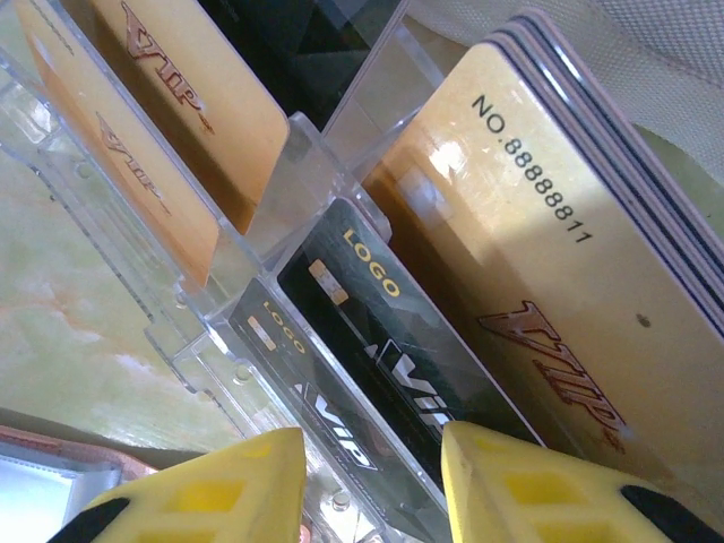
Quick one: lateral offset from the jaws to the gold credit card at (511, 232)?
right by 2 cm
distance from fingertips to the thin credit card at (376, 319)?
3 cm
